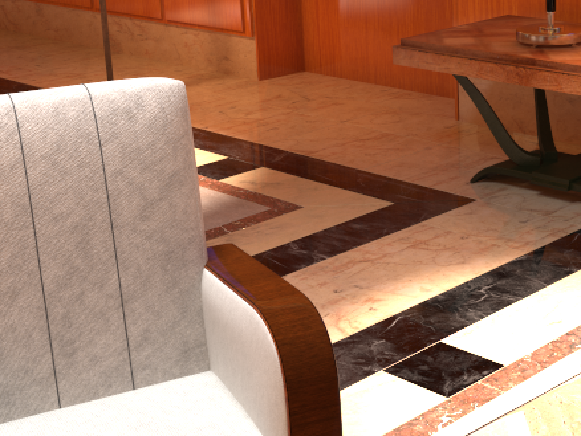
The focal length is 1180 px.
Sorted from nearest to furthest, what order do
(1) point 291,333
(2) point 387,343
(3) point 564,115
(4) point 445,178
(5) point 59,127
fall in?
(1) point 291,333
(5) point 59,127
(2) point 387,343
(4) point 445,178
(3) point 564,115

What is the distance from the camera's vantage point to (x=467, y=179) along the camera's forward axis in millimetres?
4795

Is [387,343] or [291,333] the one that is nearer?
[291,333]

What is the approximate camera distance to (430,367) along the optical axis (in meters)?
3.24

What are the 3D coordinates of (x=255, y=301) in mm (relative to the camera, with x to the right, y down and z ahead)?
(-64, 155, 2240)

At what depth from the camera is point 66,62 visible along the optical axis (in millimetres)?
7615

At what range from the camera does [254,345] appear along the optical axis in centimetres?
222

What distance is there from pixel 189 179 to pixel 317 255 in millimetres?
1697

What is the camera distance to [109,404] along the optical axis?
2.36 metres

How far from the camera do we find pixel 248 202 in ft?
15.4

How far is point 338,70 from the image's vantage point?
6.75 metres

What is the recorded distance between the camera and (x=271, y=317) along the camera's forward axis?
2183 millimetres

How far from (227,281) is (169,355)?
0.21 metres

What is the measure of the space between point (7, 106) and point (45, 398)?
1.87 feet

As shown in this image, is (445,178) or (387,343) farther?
(445,178)

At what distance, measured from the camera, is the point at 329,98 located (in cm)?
628

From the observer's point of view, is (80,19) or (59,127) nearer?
(59,127)

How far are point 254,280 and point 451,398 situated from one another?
0.93 metres

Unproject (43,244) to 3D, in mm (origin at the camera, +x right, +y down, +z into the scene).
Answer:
(-470, 48, 2325)

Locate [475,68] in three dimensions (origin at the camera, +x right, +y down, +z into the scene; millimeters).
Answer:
(684, -554, 4294)

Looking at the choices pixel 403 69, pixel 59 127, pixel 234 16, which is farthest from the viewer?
pixel 234 16

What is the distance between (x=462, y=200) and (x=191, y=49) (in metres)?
3.12

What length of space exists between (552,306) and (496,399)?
609mm
